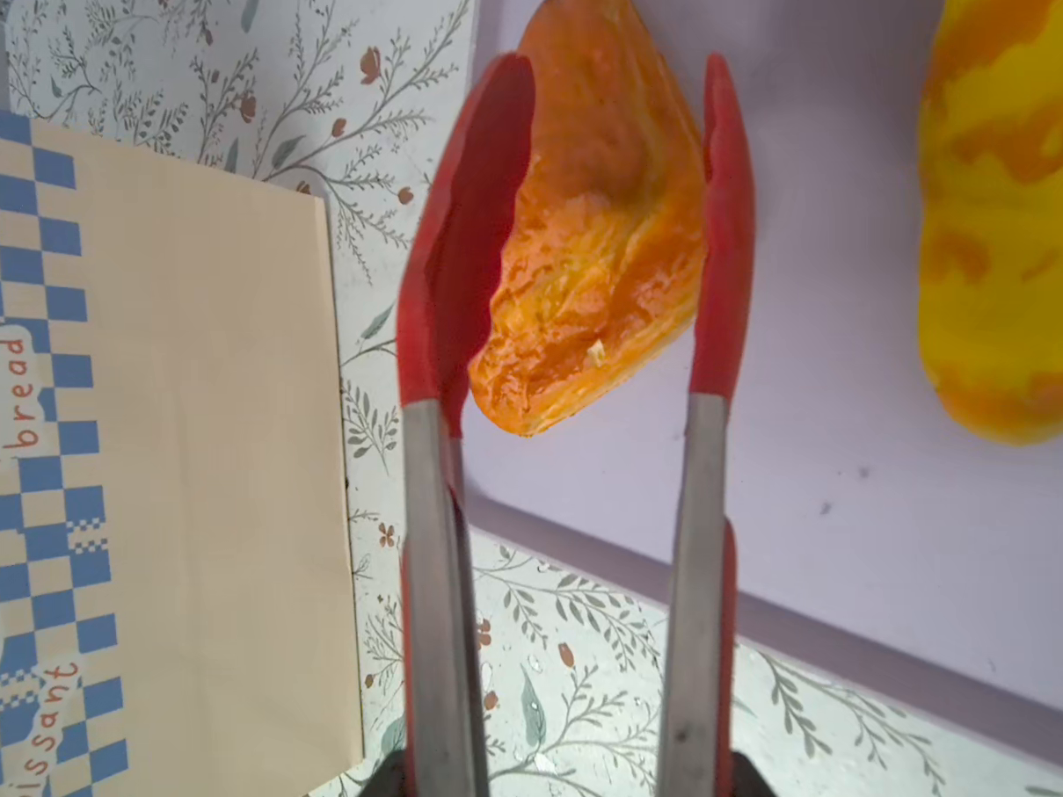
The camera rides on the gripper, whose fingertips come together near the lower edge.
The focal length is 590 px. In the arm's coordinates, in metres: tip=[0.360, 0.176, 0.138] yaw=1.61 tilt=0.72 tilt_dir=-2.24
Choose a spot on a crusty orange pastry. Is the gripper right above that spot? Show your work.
Crusty orange pastry: pixel (594, 300)
Where the gripper would land: (562, 785)
Error right in the image ≈ -0.046 m (as if seen from straight overhead; perspective puts the point's pixel right of the landing spot)
Error up in the image ≈ 0.094 m
Image right, in the arm's axes = (cos(yaw), sin(yaw)) = (cos(1.61), sin(1.61)) = (-0.039, 0.999)
Image up, in the arm's axes = (-sin(yaw), cos(yaw)) = (-0.999, -0.039)
Move = error right * image right + error up * image up = -0.046 * (-0.039, 0.999) + 0.094 * (-0.999, -0.039) = (-0.092, -0.050) m
Target = tip + move = (0.360, 0.176) + (-0.092, -0.050) = (0.268, 0.126) m
Length of the move = sqrt((-0.092)^2 + (-0.050)^2) = 0.105 m
Lined up (within 0.02 m)? 0.105 >= 0.02, so no
